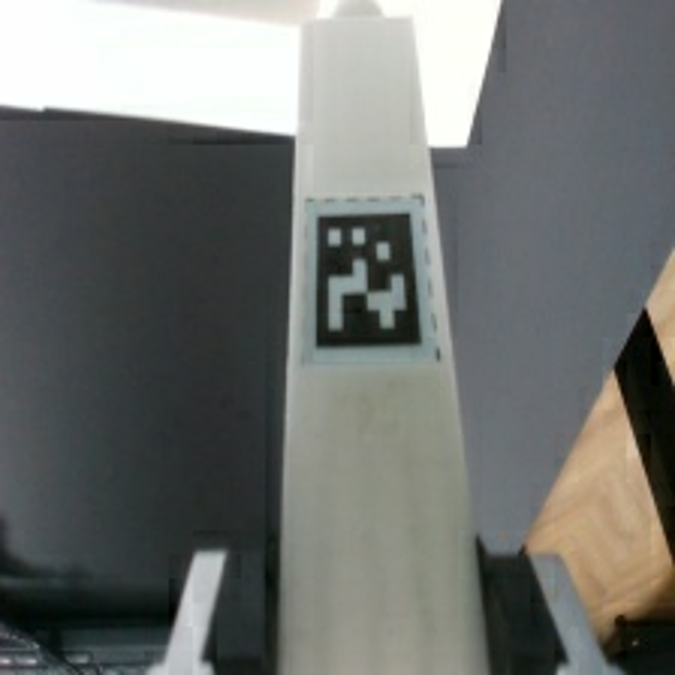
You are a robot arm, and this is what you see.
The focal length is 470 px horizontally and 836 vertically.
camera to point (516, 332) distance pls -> Close to 30.9 cm.
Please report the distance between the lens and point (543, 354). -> 32.1 cm.
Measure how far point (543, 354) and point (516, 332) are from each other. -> Looks like 2.7 cm.
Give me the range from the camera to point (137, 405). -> Roughly 31.5 cm.
